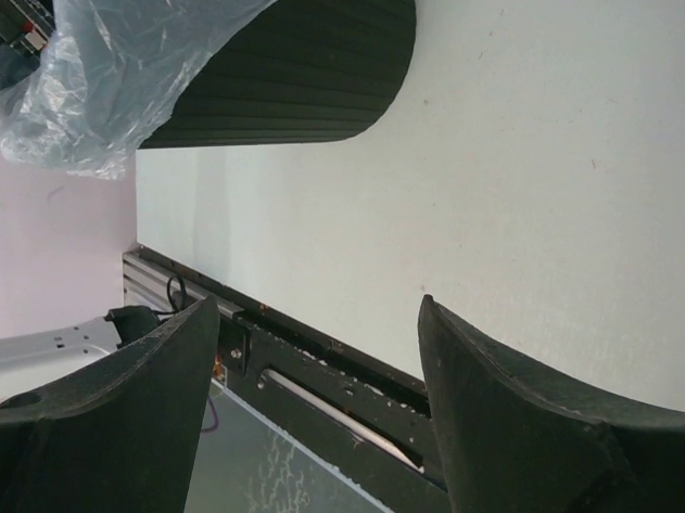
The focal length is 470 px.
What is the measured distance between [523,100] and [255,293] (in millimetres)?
391

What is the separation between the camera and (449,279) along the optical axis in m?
0.41

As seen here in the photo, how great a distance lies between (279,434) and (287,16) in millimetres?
487

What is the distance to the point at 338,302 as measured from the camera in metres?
0.50

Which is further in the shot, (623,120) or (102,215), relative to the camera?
(102,215)

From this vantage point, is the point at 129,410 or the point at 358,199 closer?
the point at 129,410

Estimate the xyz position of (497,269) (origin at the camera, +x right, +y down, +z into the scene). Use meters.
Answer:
(0.122, 0.010, 0.376)

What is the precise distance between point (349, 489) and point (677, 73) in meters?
0.48

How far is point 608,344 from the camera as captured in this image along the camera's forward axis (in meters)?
0.33

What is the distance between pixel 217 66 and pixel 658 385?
342 millimetres

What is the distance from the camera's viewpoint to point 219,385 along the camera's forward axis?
68.5 cm

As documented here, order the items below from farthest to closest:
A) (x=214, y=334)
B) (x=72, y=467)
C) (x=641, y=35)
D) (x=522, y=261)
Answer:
1. (x=522, y=261)
2. (x=641, y=35)
3. (x=214, y=334)
4. (x=72, y=467)

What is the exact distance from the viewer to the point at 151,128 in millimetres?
248

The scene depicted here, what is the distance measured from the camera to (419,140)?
410 millimetres

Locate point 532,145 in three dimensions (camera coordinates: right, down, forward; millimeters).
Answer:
(138, -81, 347)

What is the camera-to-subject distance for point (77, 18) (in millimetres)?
200

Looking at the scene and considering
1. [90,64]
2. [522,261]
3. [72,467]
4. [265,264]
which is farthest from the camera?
[265,264]

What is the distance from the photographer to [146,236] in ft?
2.65

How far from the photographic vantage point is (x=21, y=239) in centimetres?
74.3

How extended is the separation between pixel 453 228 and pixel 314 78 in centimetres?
16.7

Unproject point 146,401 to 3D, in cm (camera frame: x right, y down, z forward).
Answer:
(-3.7, 2.7, 8.6)

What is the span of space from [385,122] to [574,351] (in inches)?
9.74

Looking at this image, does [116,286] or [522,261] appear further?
[116,286]
